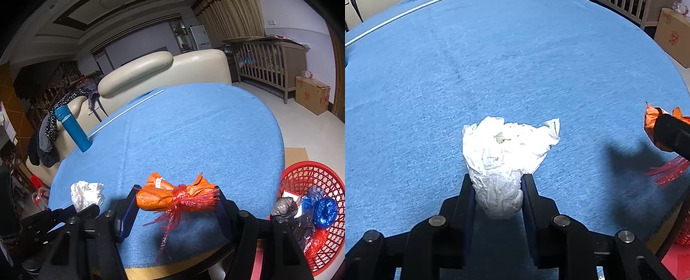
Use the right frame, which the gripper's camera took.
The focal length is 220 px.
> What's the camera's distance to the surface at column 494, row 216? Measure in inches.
approximately 4.5 inches
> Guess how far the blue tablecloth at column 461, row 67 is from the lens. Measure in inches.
approximately 11.1 inches
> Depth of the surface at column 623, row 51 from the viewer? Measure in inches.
approximately 12.6 inches
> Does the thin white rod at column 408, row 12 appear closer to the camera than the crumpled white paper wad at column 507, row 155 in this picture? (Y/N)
N
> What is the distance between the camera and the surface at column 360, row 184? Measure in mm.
approximately 170 millimetres
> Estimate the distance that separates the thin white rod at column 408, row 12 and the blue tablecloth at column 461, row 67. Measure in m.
approximately 0.367 metres
